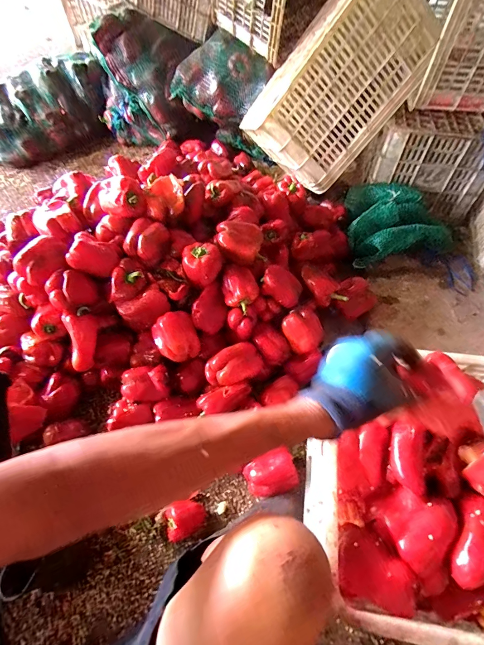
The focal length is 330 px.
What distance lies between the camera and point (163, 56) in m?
1.176

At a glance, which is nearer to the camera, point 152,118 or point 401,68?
point 401,68

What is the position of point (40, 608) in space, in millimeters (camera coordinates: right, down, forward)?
(-389, 552, 637)

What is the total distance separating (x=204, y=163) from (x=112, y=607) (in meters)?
1.063

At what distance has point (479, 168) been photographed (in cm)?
95.3

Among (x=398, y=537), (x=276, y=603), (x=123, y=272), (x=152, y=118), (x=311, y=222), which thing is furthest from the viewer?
(x=152, y=118)

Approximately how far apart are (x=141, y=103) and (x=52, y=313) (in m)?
0.952

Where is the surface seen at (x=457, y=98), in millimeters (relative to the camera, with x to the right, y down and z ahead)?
(584, -605, 891)

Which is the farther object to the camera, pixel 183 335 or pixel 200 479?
pixel 183 335

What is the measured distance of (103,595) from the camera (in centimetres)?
64.8

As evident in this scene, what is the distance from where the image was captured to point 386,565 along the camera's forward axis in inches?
15.57

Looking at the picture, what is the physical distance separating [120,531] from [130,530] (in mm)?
21

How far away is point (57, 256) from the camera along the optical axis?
75.3 cm

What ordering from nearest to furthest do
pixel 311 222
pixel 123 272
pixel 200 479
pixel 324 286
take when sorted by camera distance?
pixel 200 479 → pixel 123 272 → pixel 324 286 → pixel 311 222

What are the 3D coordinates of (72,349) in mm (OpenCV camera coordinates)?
(-395, 63, 767)

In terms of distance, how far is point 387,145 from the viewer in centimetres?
96.9

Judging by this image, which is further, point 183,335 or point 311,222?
point 311,222

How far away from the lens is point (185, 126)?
1329mm

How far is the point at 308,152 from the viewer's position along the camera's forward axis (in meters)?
0.954

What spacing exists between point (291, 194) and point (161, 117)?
0.734 metres

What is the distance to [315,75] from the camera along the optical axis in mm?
861

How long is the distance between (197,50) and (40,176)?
0.793m

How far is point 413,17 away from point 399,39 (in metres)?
0.051
